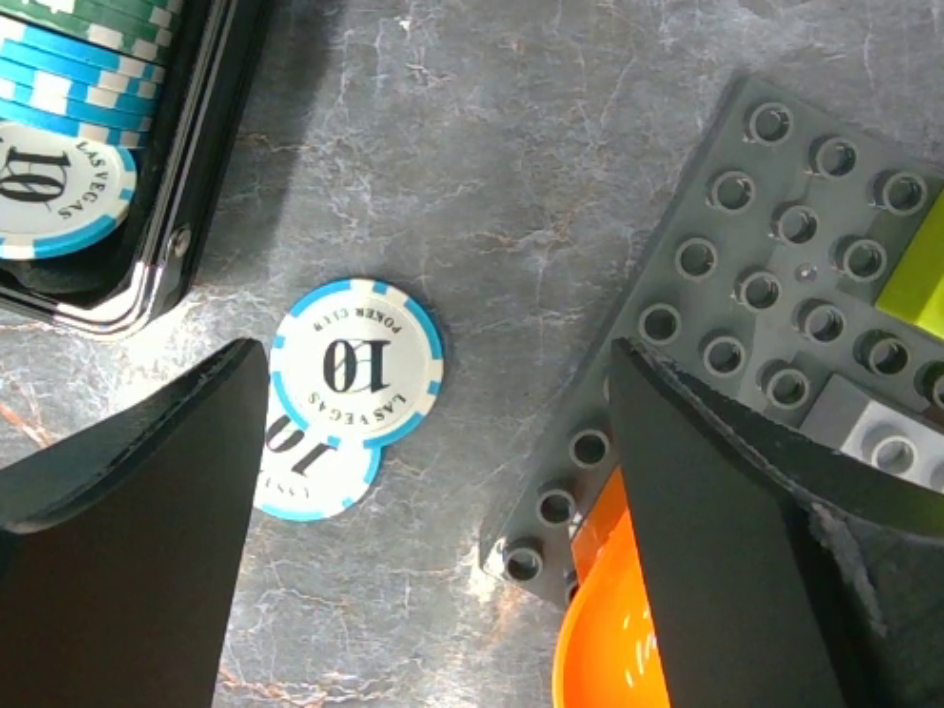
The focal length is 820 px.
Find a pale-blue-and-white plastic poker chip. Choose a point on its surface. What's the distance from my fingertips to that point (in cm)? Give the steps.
Where the fingertips would meet: at (438, 354), depth ≈ 14.9 cm
Pale-blue-and-white plastic poker chip: at (356, 351), depth ≈ 19.1 cm
Forward = object depth - fingertip depth = 19.1 - 14.9 = 4.2 cm
Right of the fingertips ≈ -1.9 cm
Down from the fingertips ≈ 0.4 cm
Distance = sqrt(forward^2 + right^2 + down^2) = sqrt(4.2^2 + (-1.9)^2 + 0.4^2) = 4.6 cm
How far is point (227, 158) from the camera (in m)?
0.18
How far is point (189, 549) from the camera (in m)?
0.10
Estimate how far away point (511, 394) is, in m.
0.20
